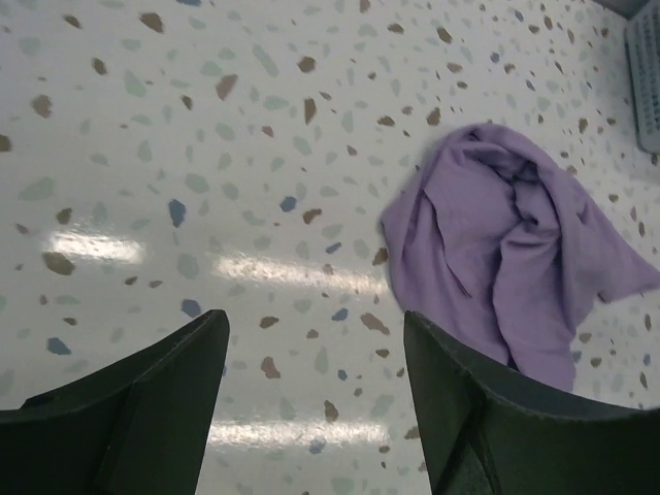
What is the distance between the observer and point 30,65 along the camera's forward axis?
28.4cm

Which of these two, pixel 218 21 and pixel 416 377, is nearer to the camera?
pixel 416 377

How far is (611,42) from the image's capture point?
553 mm

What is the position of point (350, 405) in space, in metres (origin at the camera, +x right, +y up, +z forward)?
(0.011, -0.129, 0.333)

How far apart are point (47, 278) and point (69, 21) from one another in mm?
193

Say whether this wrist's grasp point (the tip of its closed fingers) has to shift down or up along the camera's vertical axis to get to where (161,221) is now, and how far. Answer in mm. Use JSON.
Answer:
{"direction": "up", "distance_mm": 47}

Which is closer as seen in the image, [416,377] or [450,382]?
[450,382]

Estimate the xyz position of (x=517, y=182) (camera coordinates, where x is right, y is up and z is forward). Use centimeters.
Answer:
(17.3, 6.6, 38.3)

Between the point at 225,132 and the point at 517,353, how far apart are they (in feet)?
1.053

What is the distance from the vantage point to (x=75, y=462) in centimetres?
6.0

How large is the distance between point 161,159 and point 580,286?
42.2 centimetres

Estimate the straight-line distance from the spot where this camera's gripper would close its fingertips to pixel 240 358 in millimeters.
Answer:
181

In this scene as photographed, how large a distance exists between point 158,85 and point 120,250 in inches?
5.28

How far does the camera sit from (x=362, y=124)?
38.0 centimetres

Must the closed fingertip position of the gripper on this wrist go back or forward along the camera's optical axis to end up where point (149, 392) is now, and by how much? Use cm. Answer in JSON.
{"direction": "back", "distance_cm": 6.5}

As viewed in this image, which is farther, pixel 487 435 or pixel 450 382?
pixel 450 382

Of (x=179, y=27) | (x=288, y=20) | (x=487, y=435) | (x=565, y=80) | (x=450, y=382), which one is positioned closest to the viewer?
(x=487, y=435)

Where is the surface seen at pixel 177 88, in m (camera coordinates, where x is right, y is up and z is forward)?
(-0.127, 0.131, 0.320)

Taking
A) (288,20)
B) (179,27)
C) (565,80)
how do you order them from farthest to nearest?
(565,80)
(288,20)
(179,27)

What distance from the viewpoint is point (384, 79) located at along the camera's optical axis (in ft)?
1.305

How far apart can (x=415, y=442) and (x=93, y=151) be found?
34.9 cm

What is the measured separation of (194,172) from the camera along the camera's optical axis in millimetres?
315

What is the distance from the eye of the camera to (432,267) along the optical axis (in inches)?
14.39

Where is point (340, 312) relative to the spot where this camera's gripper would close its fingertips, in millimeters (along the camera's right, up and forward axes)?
(12, -28, 195)

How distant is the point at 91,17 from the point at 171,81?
0.237 feet

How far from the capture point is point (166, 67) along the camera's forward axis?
31.9 centimetres

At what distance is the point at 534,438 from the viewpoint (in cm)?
5.4
